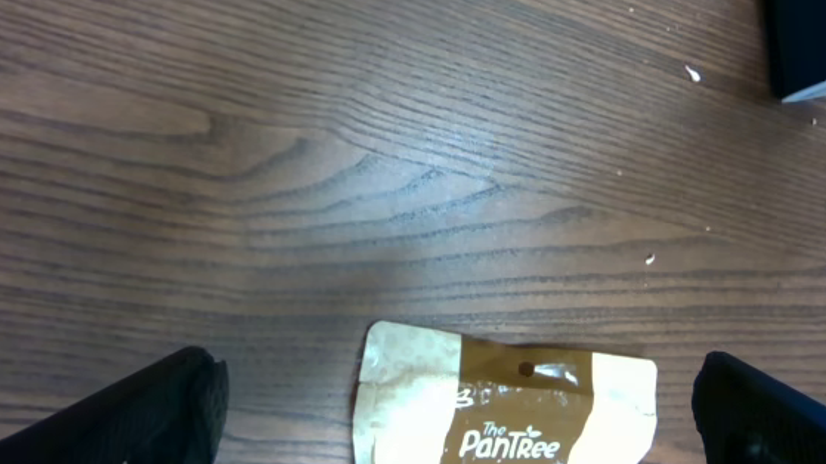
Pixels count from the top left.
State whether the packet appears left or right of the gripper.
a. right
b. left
a.
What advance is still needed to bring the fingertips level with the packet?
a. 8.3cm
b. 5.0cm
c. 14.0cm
a.
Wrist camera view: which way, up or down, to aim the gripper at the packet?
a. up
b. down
b.
